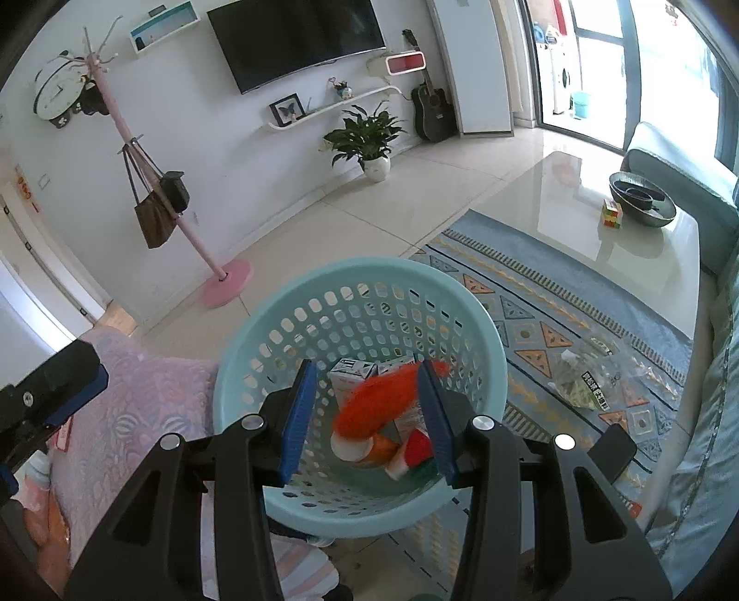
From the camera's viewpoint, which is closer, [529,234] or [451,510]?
[451,510]

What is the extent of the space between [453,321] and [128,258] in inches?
71.17

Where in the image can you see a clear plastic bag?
(586,379)

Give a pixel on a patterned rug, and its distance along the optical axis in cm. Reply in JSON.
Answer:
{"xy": [531, 297], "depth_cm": 51.3}

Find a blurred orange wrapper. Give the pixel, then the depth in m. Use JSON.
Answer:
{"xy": [378, 401], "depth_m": 0.274}

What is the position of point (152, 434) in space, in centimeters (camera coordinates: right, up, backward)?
(-16.9, -10.4, -15.6)

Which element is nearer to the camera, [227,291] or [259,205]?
[227,291]

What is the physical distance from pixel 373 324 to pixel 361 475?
0.202 meters

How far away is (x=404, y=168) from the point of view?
1857 mm

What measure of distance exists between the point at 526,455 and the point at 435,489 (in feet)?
0.405

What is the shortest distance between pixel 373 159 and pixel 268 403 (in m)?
1.849

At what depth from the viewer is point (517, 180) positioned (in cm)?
78.4

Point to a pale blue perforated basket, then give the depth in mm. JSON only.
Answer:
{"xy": [295, 319], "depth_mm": 326}

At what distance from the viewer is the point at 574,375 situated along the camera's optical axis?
0.382 metres

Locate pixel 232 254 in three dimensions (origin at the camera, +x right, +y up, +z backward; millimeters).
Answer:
(-882, 306, -1686)

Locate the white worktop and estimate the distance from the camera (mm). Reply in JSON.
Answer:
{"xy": [578, 217], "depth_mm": 613}

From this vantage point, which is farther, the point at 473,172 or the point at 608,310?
the point at 473,172

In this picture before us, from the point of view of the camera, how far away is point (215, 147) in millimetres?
1272

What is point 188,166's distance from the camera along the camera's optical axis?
123.3 centimetres

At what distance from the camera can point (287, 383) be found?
12.88 inches

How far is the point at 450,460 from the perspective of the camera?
67mm

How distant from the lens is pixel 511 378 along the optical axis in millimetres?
428
